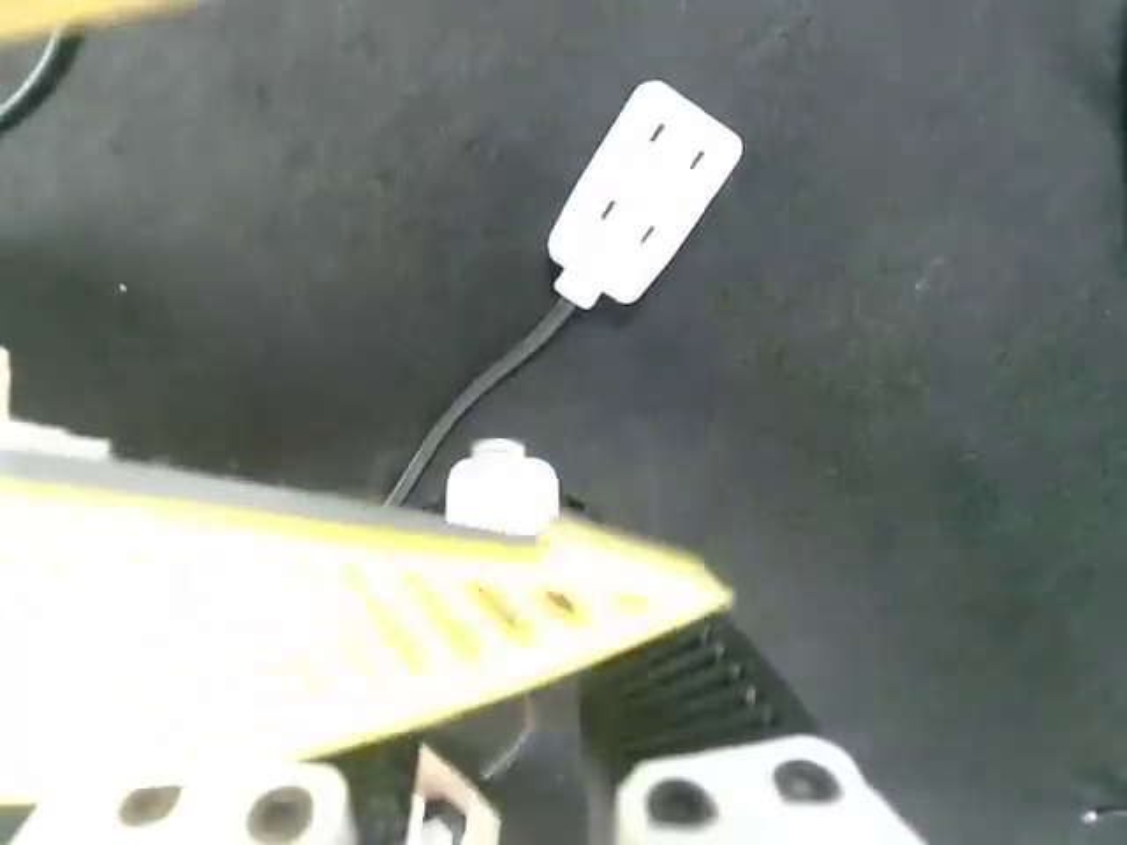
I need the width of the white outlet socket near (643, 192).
About 3.3 cm

